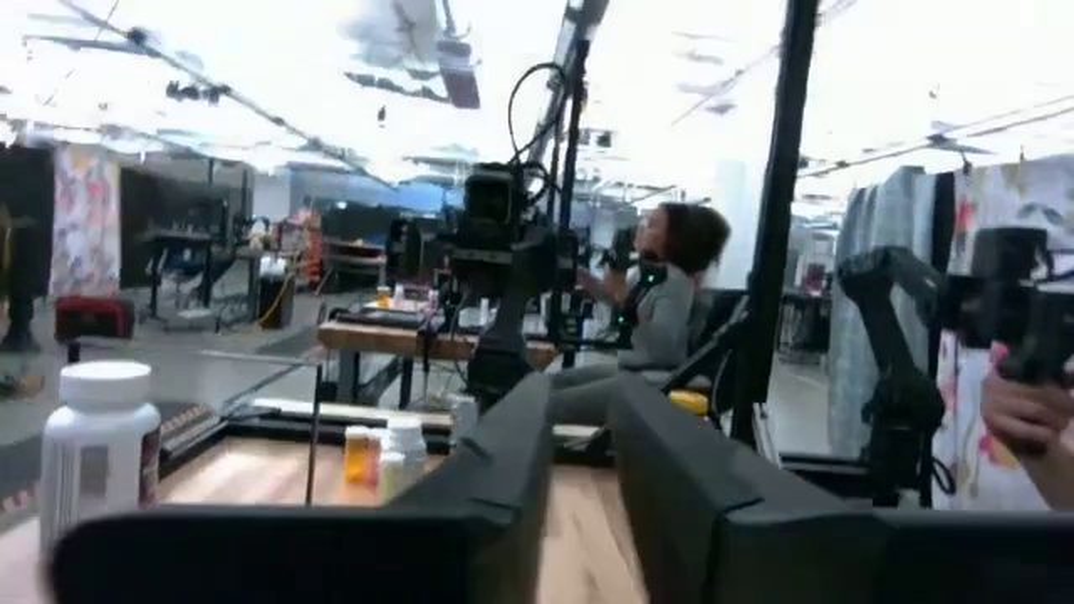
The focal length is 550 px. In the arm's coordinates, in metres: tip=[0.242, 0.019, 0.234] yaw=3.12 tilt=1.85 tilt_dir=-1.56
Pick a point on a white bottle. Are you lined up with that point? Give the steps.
White bottle: pixel (103, 430)
Where the gripper would land if lowered straight down: below the image
Gap right in the image ≈ -0.296 m
Gap up in the image ≈ 0.248 m
Image right, in the arm's axes = (cos(yaw), sin(yaw)) = (cos(3.12), sin(3.12)) = (-1.000, 0.022)
Image up, in the arm's axes = (-sin(yaw), cos(yaw)) = (-0.022, -1.000)
Move = gap right × image right + gap up × image up = -0.296 × (-1.000, 0.022) + 0.248 × (-0.022, -1.000) = (0.291, -0.255) m
Target = tip + move = (0.242, 0.019) + (0.291, -0.255) = (0.533, -0.236) m
Distance to move = √(0.291² + (-0.255)²) = 0.387 m
Lined up (within 0.02 m)? 0.387 ≥ 0.02, so no
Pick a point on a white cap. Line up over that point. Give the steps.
White cap: pixel (109, 383)
Where the gripper would land if lowered straight down: below the image
Gap right in the image ≈ -0.301 m
Gap up in the image ≈ 0.256 m
Image right, in the arm's axes = (cos(yaw), sin(yaw)) = (cos(3.12), sin(3.12)) = (-1.000, 0.022)
Image up, in the arm's axes = (-sin(yaw), cos(yaw)) = (-0.022, -1.000)
Move = gap right × image right + gap up × image up = -0.301 × (-1.000, 0.022) + 0.256 × (-0.022, -1.000) = (0.295, -0.263) m
Target = tip + move = (0.242, 0.019) + (0.295, -0.263) = (0.537, -0.244) m
Distance to move = √(0.295² + (-0.263)²) = 0.395 m
Already lined up (within 0.02 m)? 0.395 ≥ 0.02, so no
